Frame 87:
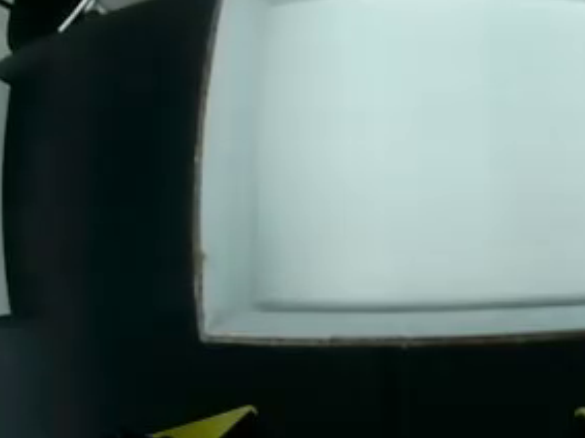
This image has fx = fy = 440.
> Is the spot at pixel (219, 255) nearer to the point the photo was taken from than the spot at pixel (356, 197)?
yes
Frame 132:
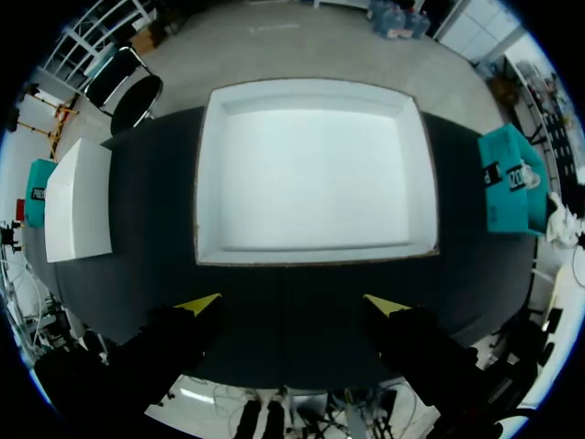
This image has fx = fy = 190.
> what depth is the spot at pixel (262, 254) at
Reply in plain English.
Looking through the camera, the spot at pixel (262, 254) is about 30 cm away.
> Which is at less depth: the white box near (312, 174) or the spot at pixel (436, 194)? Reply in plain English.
Between the white box near (312, 174) and the spot at pixel (436, 194), the one more in the foreground is the spot at pixel (436, 194).
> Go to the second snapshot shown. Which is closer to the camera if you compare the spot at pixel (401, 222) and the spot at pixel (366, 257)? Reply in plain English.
Between the spot at pixel (401, 222) and the spot at pixel (366, 257), the one closer to the camera is the spot at pixel (366, 257).
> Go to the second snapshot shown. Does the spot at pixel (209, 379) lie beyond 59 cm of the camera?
no
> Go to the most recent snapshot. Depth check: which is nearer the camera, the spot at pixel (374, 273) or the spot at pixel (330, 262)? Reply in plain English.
The spot at pixel (374, 273) and the spot at pixel (330, 262) differ in depth, and the closer of them is the spot at pixel (330, 262).
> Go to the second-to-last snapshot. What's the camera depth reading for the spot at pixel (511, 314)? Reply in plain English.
The distance between the camera and the spot at pixel (511, 314) comes out to 27 cm.
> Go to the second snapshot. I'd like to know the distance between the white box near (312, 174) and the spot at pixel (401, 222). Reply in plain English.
The straight-line distance between the white box near (312, 174) and the spot at pixel (401, 222) is 20 cm.
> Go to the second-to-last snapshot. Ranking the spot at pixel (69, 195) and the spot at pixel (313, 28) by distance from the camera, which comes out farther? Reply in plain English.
Of the two, the spot at pixel (69, 195) and the spot at pixel (313, 28), the farther is the spot at pixel (69, 195).
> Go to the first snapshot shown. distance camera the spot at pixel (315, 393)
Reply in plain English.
The camera is separated from the spot at pixel (315, 393) by 35 cm.
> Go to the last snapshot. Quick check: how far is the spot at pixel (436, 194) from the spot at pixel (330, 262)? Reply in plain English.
Going straight from the spot at pixel (436, 194) to the spot at pixel (330, 262) covers 21 cm.
